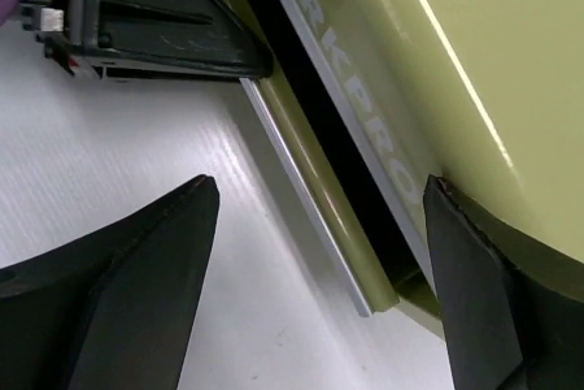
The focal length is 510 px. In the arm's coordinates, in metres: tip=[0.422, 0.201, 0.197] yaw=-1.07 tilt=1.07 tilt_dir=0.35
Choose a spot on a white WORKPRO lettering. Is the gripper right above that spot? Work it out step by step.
White WORKPRO lettering: pixel (358, 92)
Spot straight below the gripper: (260, 202)
Error right in the image ~ 0.016 m
Error up in the image ~ 0.033 m
Image right, in the arm's axes = (cos(yaw), sin(yaw)) = (cos(-1.07), sin(-1.07)) = (0.480, -0.877)
Image up, in the arm's axes = (-sin(yaw), cos(yaw)) = (0.877, 0.480)
Move = error right * image right + error up * image up = 0.016 * (0.480, -0.877) + 0.033 * (0.877, 0.480) = (0.037, 0.002) m
Target = tip + move = (0.422, 0.201) + (0.037, 0.002) = (0.459, 0.203) m
Length of the move = sqrt(0.037**2 + 0.002**2) = 0.037 m
Lined up (within 0.02 m)? 0.037 >= 0.02, so no
